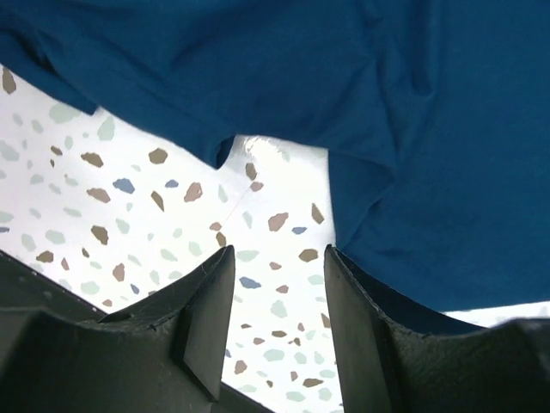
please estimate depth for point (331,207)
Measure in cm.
26.5
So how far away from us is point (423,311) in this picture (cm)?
7.8
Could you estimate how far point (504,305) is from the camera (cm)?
27.6
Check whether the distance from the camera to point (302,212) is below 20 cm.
no
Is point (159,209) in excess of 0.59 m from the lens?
no
